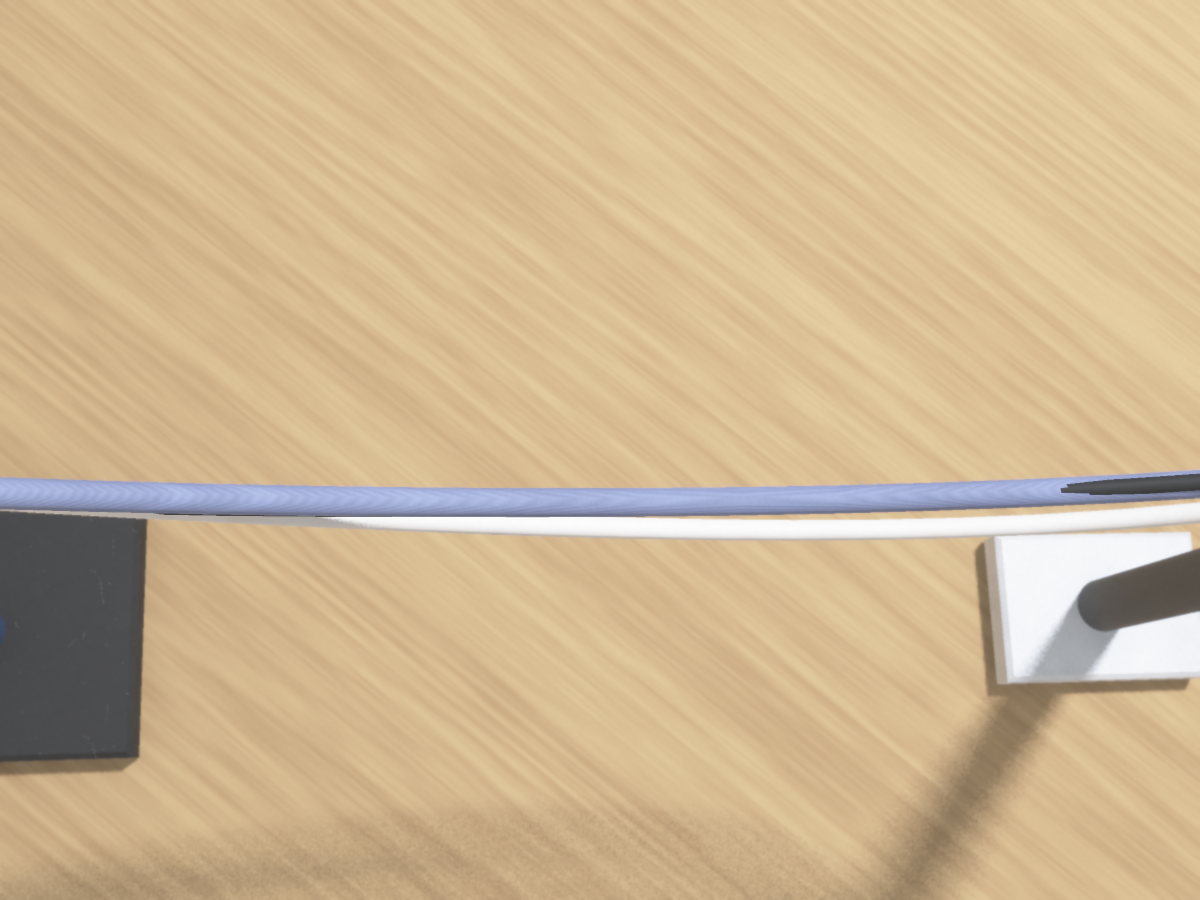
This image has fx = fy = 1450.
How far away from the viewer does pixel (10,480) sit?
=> The photo places pixel (10,480) at a depth of 27.3 cm.
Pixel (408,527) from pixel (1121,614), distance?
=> A string stretched from pixel (408,527) to pixel (1121,614) would measure 30.9 cm.
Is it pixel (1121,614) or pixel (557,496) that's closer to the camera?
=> Looking at pixel (1121,614) and pixel (557,496), the camera sits closer to pixel (557,496).
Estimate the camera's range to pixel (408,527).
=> The depth of pixel (408,527) is 31.5 cm.
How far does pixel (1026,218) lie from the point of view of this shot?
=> The camera is separated from pixel (1026,218) by 60.0 cm.
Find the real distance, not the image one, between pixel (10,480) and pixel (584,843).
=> The real-world distance between pixel (10,480) and pixel (584,843) is approximately 30.9 cm.
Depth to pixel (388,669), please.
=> From where the picture was taken, pixel (388,669) is about 53.6 cm away.
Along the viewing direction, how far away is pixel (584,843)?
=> From the viewpoint of this photo, pixel (584,843) is 52.9 cm away.
